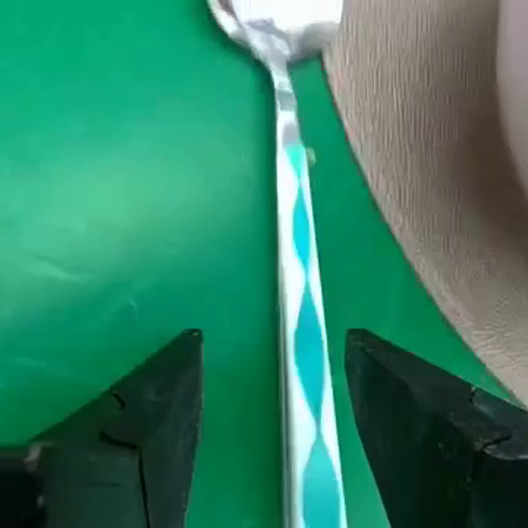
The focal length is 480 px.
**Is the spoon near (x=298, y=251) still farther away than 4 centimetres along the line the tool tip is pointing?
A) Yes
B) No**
B)

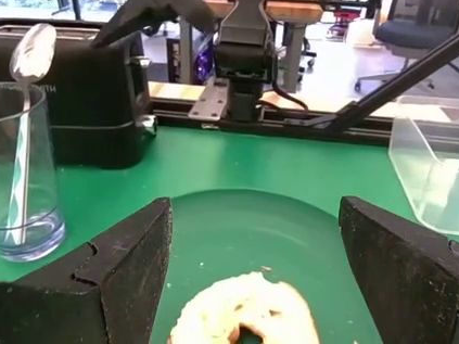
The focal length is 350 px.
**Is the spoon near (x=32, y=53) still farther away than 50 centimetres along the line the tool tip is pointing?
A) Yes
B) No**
B)

